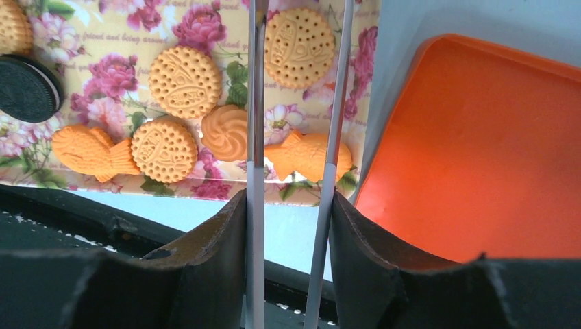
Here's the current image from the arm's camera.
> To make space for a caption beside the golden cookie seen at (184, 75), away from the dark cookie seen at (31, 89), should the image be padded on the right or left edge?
right
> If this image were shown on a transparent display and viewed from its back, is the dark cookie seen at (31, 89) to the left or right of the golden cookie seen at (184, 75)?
right
